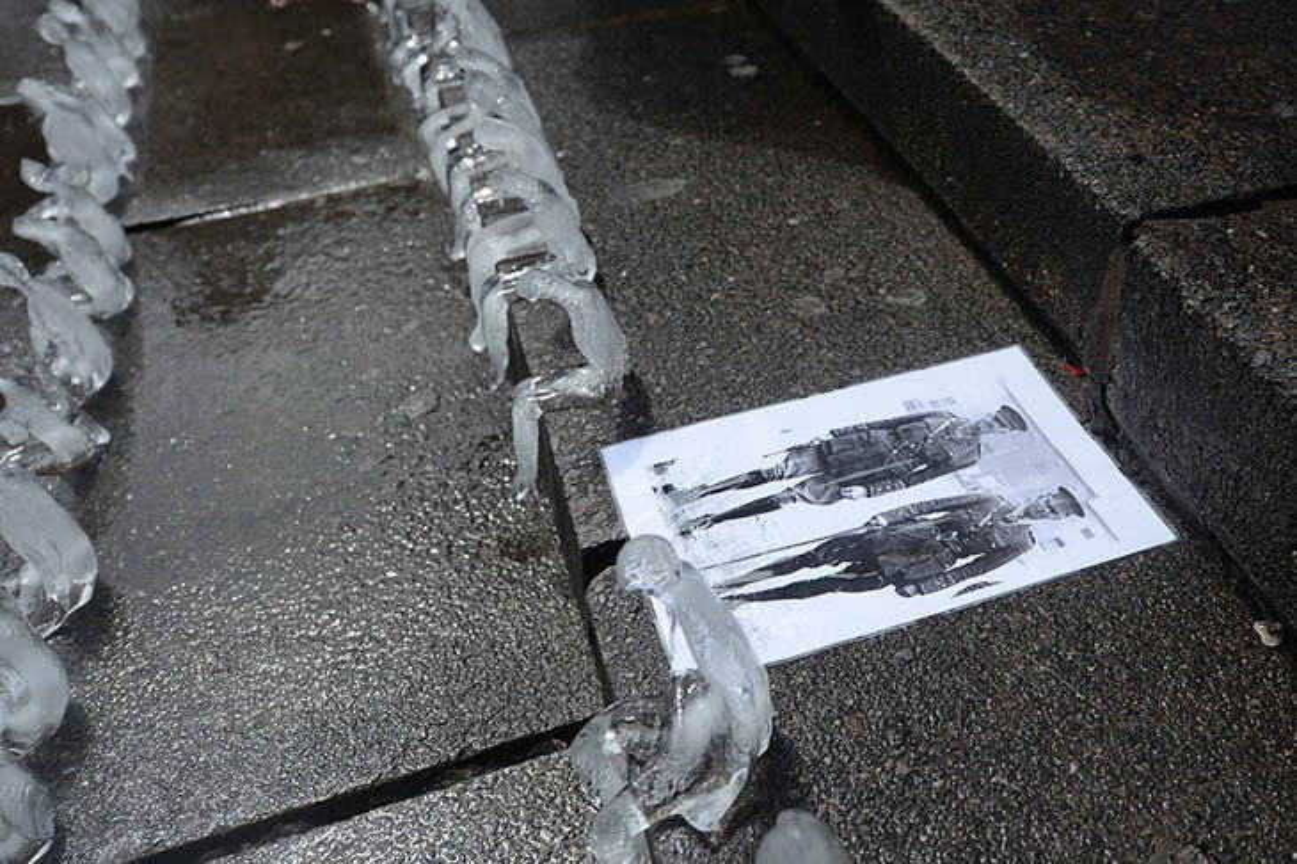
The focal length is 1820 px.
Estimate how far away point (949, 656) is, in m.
0.98
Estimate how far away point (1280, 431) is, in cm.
95.6
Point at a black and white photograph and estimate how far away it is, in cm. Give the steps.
Position in the image: (885, 502)
Endpoints: (629, 523), (1125, 480)
Size in pixels = √((1125 − 629)² + (523 − 480)²) = 498 px
Physical size ≈ 29.0 cm
Depth = focal length × physical size ÷ size in pixels = 1820 × 29.0 ÷ 498 = 106.0 cm
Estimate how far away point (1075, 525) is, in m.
1.04
